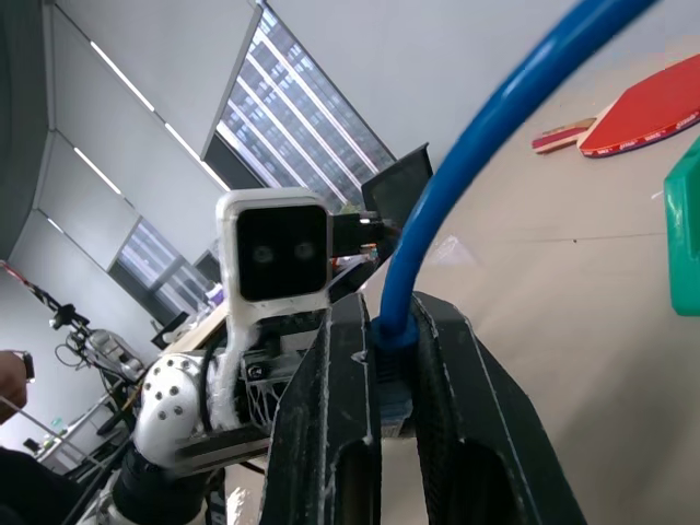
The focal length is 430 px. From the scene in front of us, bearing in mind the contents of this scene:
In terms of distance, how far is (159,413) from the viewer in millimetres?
259

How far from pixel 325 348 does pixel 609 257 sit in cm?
29.7

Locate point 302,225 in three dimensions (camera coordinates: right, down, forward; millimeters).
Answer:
(-18, -15, 186)

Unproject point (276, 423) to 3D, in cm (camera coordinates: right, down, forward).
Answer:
(-1.0, 2.4, 6.3)

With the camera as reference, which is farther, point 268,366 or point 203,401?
point 203,401

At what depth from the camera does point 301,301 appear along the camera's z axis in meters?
0.196

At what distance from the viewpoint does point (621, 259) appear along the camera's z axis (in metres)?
0.288

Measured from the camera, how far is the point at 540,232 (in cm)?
40.9

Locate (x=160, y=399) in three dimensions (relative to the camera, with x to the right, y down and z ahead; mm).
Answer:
(-112, 84, 262)

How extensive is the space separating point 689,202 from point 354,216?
16.5 centimetres

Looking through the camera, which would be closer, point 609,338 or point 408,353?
point 408,353

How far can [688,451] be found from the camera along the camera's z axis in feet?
0.554

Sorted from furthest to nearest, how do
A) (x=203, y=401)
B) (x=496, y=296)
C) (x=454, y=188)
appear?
(x=496, y=296) → (x=203, y=401) → (x=454, y=188)

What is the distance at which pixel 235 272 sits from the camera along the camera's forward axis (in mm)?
184

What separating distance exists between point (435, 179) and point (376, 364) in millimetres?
36

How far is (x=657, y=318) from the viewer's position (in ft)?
0.743

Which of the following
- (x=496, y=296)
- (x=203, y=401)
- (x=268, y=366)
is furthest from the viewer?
(x=496, y=296)

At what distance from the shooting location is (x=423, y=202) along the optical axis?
2.47 inches

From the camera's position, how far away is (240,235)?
179mm

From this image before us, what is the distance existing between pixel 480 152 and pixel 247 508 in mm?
438

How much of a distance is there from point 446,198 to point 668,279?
0.250 metres
